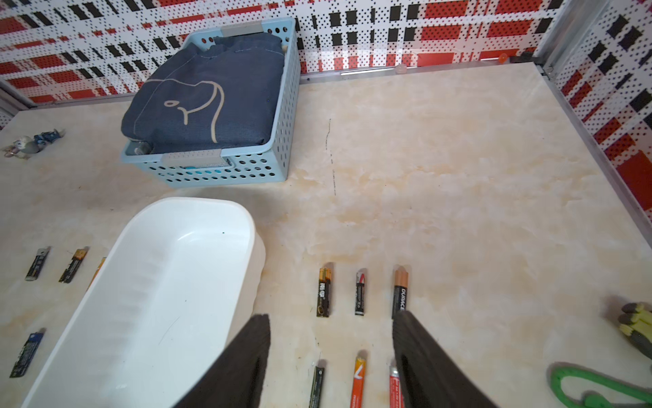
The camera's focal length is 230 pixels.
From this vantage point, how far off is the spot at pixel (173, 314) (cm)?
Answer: 27 cm
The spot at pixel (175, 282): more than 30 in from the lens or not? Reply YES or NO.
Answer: NO
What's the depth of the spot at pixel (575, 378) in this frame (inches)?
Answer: 8 in
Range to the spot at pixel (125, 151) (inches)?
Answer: 12 in
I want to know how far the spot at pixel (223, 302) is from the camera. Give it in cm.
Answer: 27 cm
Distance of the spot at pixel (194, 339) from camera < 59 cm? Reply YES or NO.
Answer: YES
